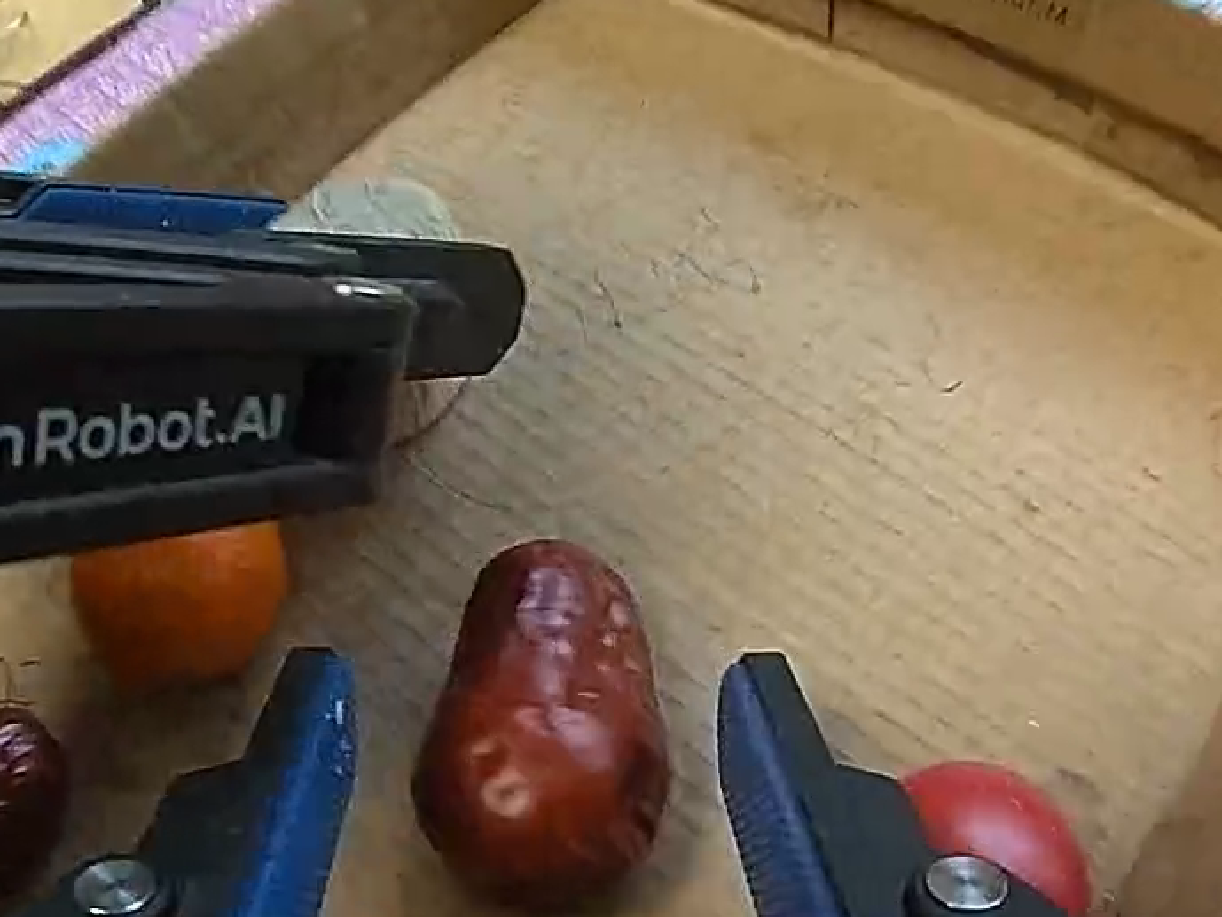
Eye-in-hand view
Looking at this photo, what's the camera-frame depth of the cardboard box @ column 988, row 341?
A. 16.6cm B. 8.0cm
A
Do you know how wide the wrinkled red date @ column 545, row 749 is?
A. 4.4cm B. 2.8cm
B
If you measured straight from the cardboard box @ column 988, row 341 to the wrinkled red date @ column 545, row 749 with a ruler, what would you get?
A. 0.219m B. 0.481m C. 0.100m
C
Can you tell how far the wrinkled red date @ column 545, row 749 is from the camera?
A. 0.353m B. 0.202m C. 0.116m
C
